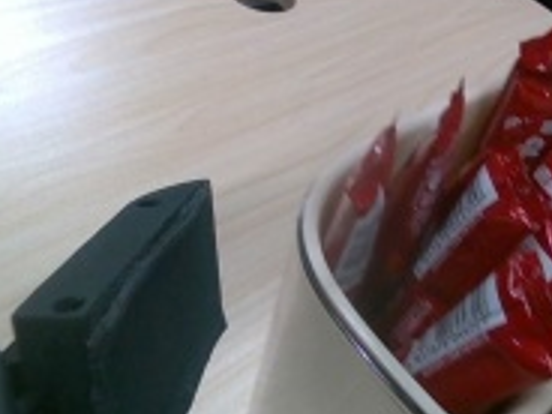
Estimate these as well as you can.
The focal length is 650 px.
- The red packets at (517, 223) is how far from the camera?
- 14.2 cm
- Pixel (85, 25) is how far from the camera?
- 40.6 cm
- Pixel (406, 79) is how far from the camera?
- 43.6 cm
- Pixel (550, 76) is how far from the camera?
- 18.0 cm
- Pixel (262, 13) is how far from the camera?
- 45.4 cm
